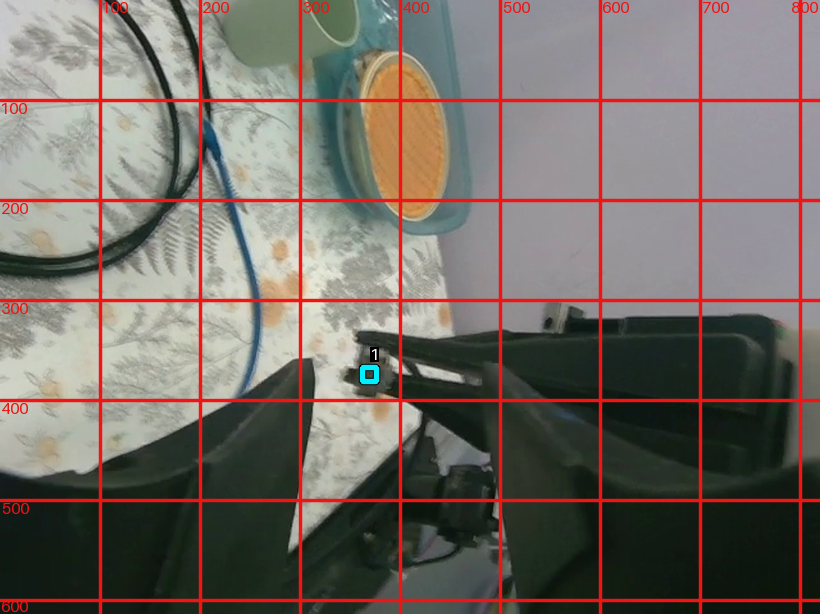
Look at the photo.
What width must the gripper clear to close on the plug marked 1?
Around 13 millimeters across.
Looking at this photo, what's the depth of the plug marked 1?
Approximately 166 millimeters.
